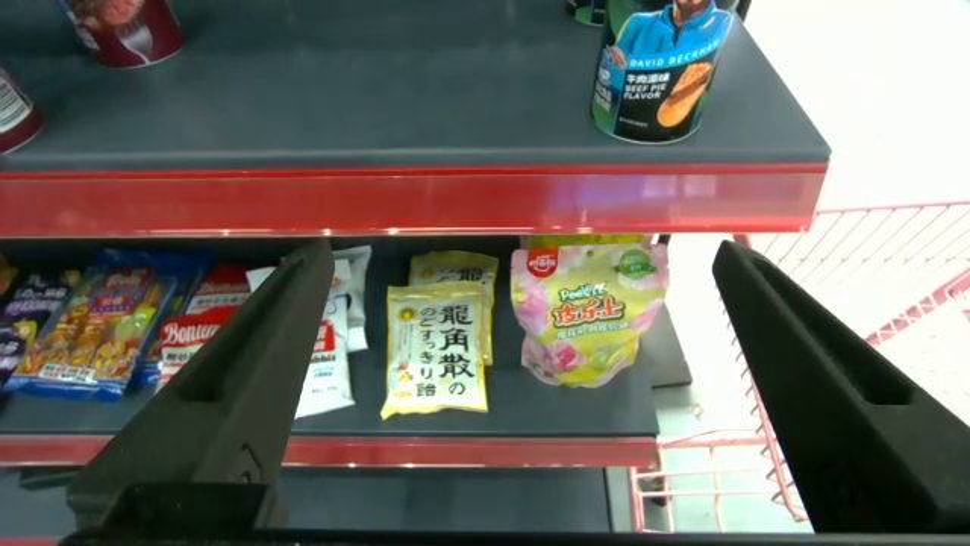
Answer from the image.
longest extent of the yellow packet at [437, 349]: 18.9 cm
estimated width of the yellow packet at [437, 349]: 13.1 cm
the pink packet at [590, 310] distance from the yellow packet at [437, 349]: 23.5 cm
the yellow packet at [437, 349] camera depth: 70.6 cm
